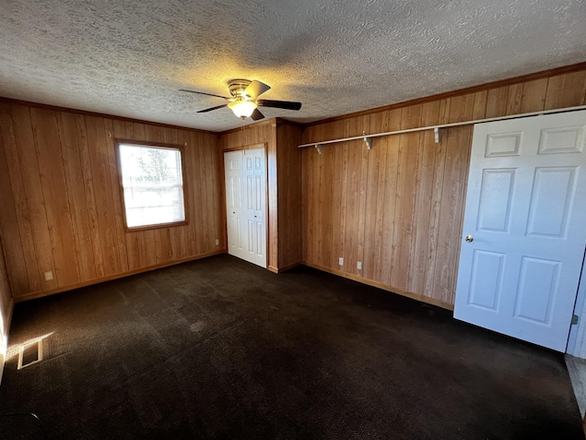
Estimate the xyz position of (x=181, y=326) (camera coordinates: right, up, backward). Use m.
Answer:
(-1.17, -1.12, -2.63)

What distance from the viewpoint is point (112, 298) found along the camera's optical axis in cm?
320

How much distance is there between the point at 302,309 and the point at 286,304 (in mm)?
223

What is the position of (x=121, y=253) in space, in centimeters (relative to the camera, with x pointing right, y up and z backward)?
(-265, -51, -383)

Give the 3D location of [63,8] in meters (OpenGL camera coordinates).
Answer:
(-1.22, 1.12, -1.32)

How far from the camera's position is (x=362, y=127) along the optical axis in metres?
3.42

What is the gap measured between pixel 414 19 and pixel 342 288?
2.96 m

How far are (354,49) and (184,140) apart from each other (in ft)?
11.4

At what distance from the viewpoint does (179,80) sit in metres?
2.28

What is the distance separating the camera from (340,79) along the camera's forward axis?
230 cm

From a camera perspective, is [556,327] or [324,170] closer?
[556,327]

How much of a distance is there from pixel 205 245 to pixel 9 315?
103 inches

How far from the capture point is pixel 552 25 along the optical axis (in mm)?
1499

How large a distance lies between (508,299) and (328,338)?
179 centimetres

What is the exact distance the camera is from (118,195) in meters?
3.73

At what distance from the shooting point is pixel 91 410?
1663 millimetres

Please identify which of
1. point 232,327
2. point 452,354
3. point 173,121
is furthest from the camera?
point 173,121

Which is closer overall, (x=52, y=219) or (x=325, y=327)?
(x=325, y=327)

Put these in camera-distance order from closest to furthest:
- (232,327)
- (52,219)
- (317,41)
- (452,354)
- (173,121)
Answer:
(317,41) → (452,354) → (232,327) → (52,219) → (173,121)

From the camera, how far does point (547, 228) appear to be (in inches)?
86.3

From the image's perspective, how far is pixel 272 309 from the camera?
2.95 metres

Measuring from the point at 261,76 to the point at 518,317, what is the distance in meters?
3.28

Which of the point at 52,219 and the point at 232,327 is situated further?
the point at 52,219
